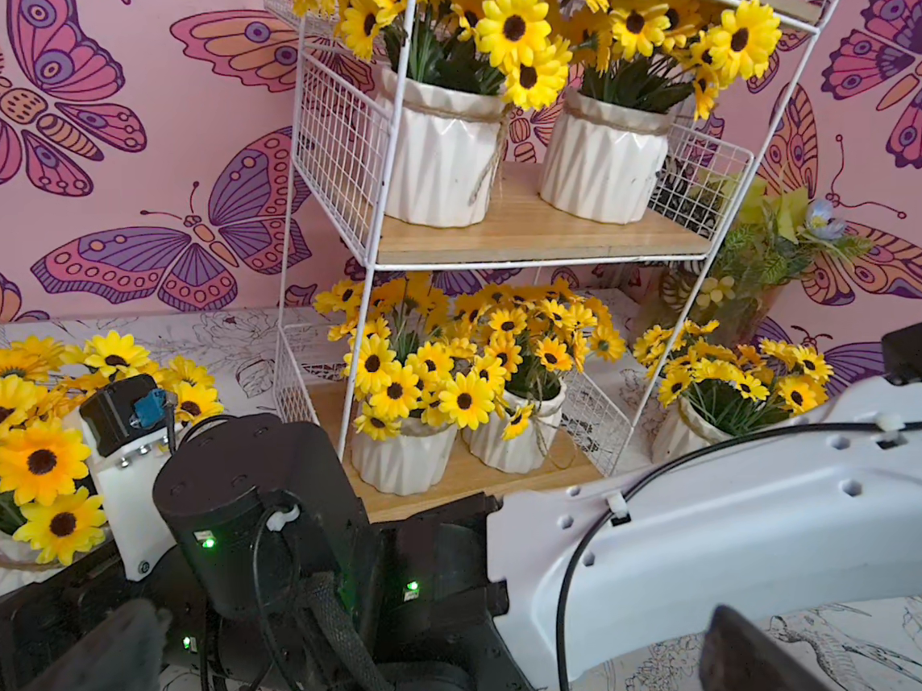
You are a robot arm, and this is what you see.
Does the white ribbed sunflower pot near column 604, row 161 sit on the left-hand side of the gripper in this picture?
Nope.
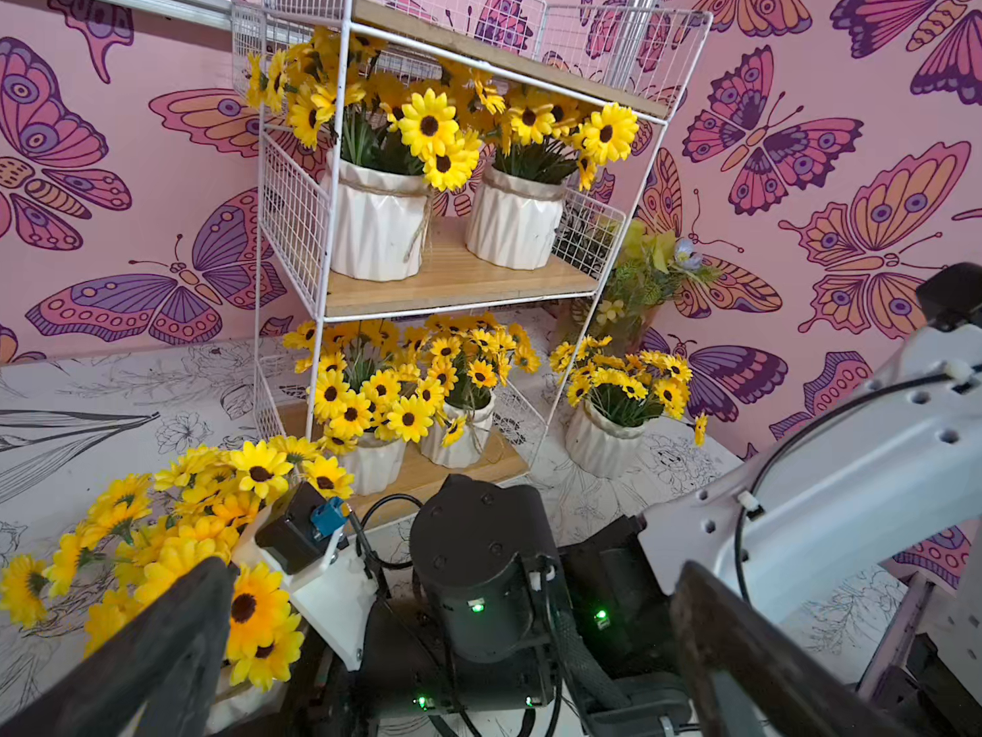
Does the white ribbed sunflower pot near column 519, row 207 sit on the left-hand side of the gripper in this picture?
Nope.
